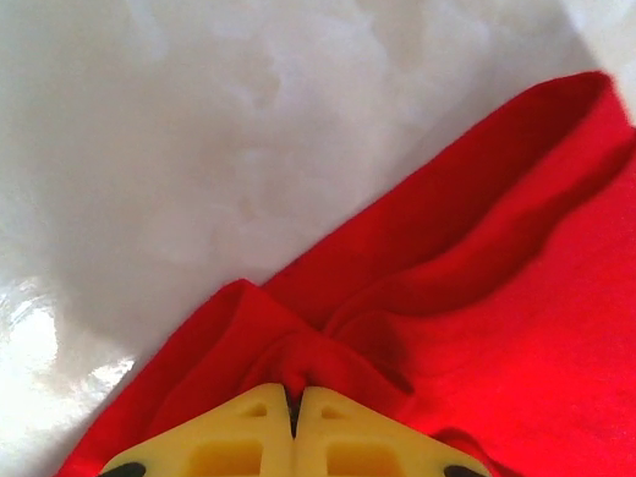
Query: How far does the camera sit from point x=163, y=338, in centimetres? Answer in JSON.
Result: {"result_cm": 9.8}
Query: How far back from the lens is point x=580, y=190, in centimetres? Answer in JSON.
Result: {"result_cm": 10.8}
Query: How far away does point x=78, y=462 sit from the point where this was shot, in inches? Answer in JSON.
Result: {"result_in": 3.8}
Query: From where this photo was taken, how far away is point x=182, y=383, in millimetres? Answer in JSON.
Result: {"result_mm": 94}
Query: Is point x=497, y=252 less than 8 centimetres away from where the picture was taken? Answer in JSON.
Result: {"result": false}
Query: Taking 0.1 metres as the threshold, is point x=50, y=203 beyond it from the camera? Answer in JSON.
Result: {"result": false}
